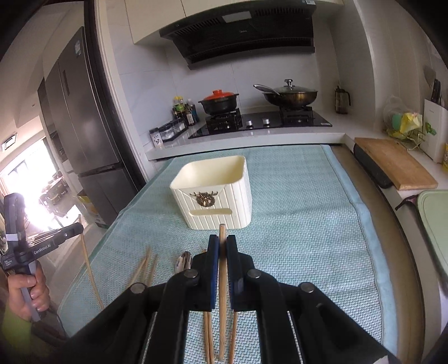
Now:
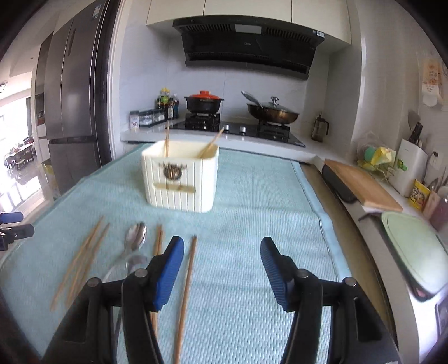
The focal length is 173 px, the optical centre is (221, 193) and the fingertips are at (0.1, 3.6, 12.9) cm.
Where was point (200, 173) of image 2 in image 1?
[232, 195]
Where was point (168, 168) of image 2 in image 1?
[201, 197]
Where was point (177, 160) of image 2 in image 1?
[207, 188]
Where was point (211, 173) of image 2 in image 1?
[243, 190]
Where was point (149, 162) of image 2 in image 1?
[180, 194]
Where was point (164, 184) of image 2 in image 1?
[200, 211]
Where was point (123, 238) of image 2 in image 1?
[173, 268]
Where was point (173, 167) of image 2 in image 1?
[205, 196]
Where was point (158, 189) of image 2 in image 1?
[196, 215]
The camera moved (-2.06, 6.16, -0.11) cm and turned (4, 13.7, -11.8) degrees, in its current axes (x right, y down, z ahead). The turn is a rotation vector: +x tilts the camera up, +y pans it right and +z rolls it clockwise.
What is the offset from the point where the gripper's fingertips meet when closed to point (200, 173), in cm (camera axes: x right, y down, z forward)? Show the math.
In image 1: (232, 195)
Lens distortion: small
Without the rotation = (232, 195) rotated by (-4, -13.7, 11.8) degrees = (189, 205)
Disparity in y = 205 - 173 = 32 px
Pixels from centre = 205 - 193 = 12 px
Depth = (focal length * move down - pixels from centre * move ahead) / disparity = (173 * 6.16 - 12 * (-0.11)) / 32 = (1065.68 - (-1.32)) / 32 = 1067 / 32 = 33.3 cm
Right of the camera = (x - centre x) * depth / focal length = (200 - 221) * 33.3 / 173 = -4.0 cm
Down from the camera = (y - centre y) * depth / focal length = (173 - 193) * 33.3 / 173 = -3.8 cm
From the fingertips = (right, down, depth) - fingertips = (-4.0, -3.8, 33.3) - (0.1, 3.6, 12.9) = (-4.1, -7.4, 20.4) cm
Between the fingers? no
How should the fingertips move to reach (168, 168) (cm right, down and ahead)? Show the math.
In image 1: (201, 197)
Lens distortion: small
Without the rotation = (201, 197) rotated by (-4, -13.7, 11.8) degrees = (155, 201)
Disparity in y = 201 - 168 = 33 px
Pixels from centre = 201 - 193 = 8 px
Depth = (focal length * move down - pixels from centre * move ahead) / disparity = (173 * 6.16 - 8 * (-0.11)) / 33 = (1065.68 - (-0.88)) / 33 = 1066.56 / 33 = 32.3 cm
Right of the camera ≈ -10.2 cm
Down from the camera ≈ -4.8 cm
From the fingertips = (right, down, depth) - fingertips = (-10.2, -4.8, 32.3) - (0.1, 3.6, 12.9) = (-10.3, -8.4, 19.4) cm
Between the fingers? no
